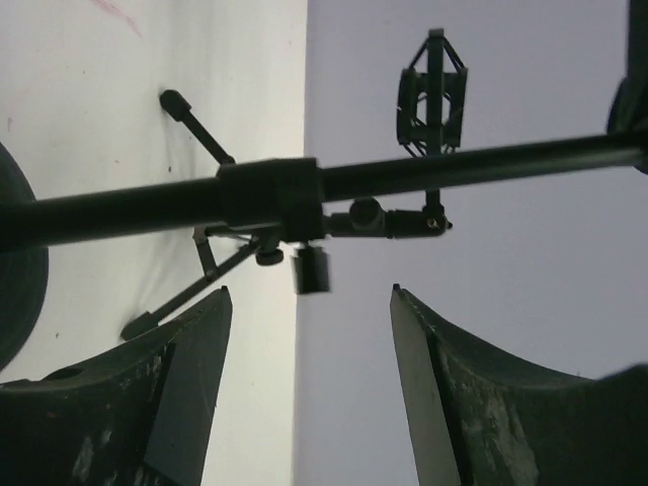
The side of the gripper that the stand at x=152, y=211 is on is the left.
